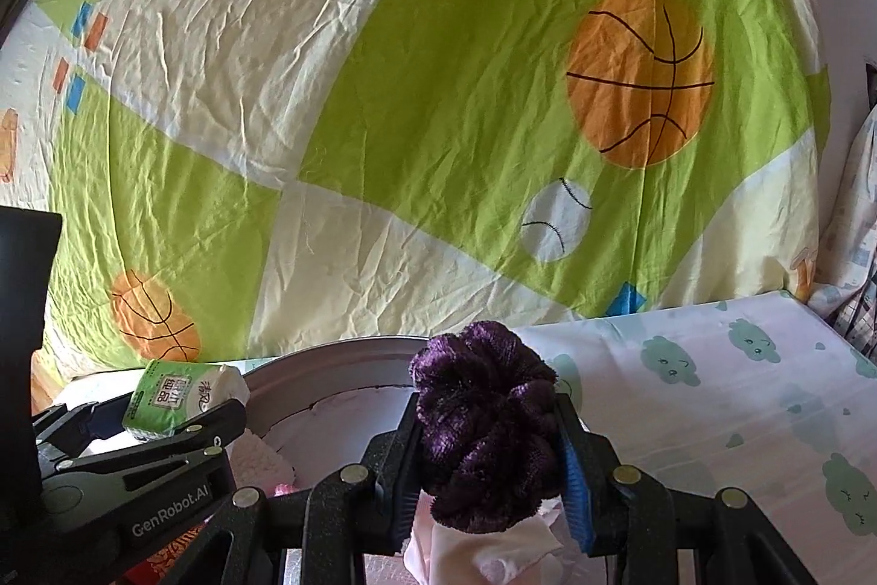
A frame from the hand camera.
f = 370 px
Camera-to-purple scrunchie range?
8.7 cm.
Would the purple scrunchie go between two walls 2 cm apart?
Nope.
